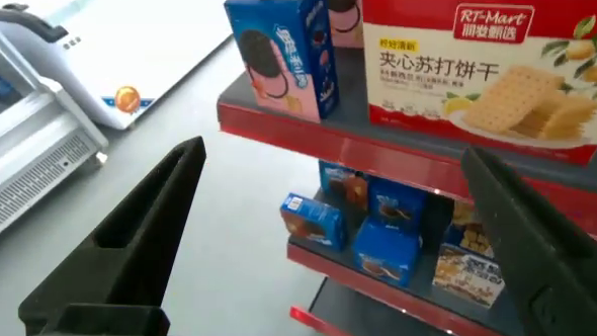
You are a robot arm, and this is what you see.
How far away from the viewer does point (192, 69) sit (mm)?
2346mm.
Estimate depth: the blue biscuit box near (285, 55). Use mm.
339mm.
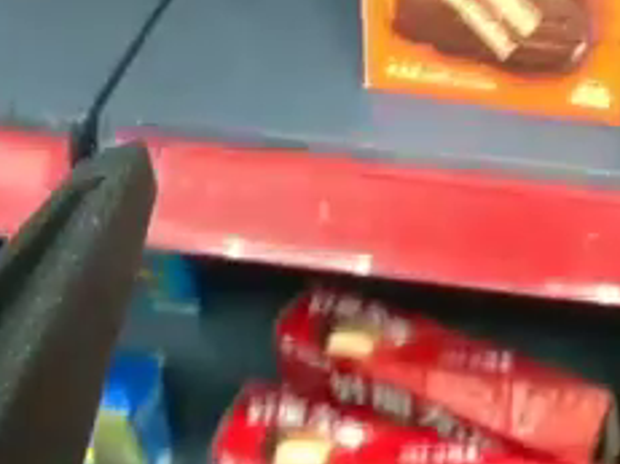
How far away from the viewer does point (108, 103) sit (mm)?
356mm.
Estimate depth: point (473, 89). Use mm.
344mm.
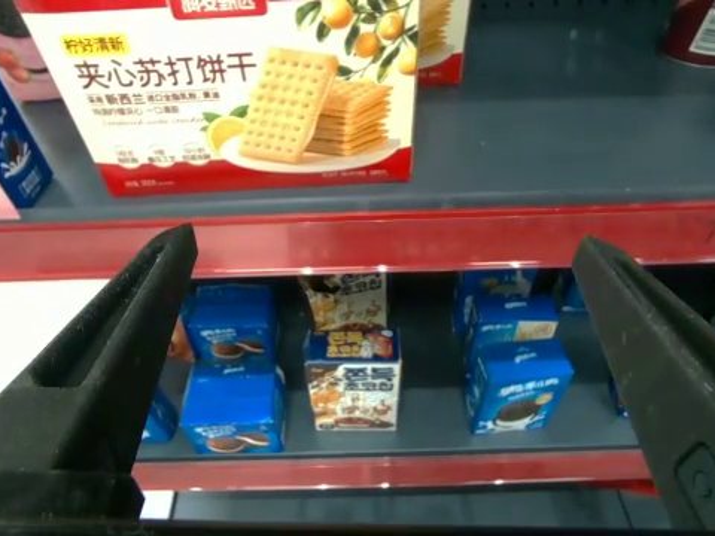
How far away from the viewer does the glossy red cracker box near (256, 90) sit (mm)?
272mm.
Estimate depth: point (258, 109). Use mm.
280mm.
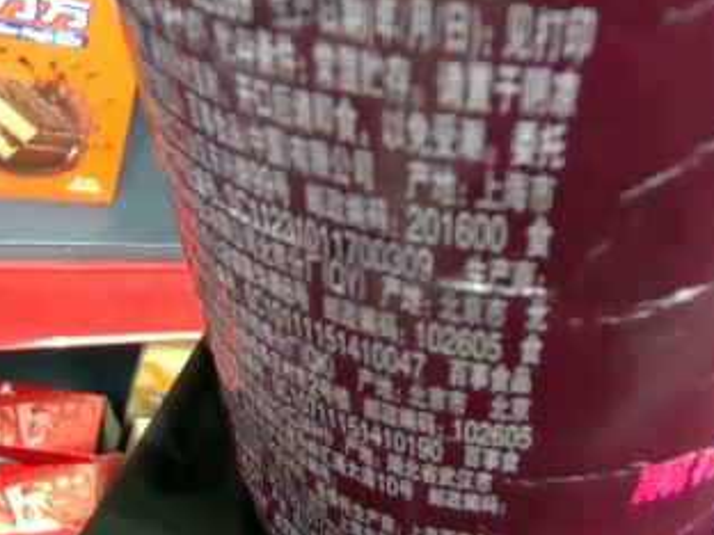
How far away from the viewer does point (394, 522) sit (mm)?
65mm.
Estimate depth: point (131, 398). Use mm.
594mm.
